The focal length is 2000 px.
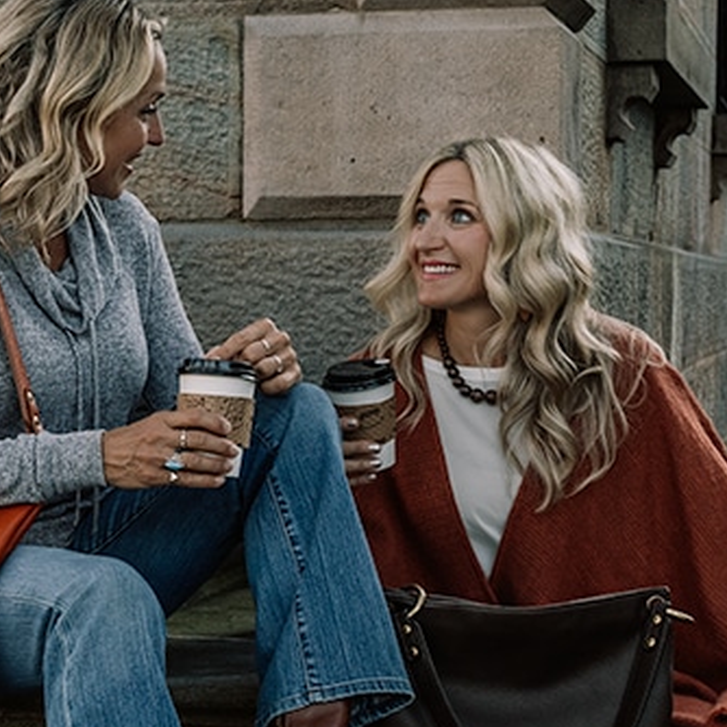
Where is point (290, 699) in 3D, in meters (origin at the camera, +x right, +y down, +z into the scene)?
(-0.11, 0.50, 2.95)

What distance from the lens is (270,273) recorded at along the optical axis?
173 inches

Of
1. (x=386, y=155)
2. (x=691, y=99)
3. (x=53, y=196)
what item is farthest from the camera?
(x=691, y=99)

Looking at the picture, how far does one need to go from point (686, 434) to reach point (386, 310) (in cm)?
57

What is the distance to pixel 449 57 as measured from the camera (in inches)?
168

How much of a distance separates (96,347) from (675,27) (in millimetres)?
2271

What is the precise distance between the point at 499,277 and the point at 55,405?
762 mm

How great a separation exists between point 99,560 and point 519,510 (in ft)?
2.65

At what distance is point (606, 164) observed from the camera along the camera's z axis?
4814 mm

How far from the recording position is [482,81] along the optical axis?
4.23 metres

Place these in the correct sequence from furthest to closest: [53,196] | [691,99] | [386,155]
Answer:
[691,99]
[386,155]
[53,196]

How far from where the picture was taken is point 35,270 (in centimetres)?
317

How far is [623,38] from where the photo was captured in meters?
4.83

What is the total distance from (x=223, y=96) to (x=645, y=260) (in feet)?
5.25

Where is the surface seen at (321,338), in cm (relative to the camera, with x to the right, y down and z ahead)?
(-9, -5, 439)

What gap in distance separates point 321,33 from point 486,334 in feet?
3.89

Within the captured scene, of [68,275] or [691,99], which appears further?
[691,99]

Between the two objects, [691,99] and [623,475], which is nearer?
[623,475]

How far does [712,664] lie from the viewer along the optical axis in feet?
10.8

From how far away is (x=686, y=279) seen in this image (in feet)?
22.0

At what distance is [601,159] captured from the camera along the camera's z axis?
4.76 m

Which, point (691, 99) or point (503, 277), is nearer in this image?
point (503, 277)

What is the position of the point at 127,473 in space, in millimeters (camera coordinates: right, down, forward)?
(-338, 158, 2864)
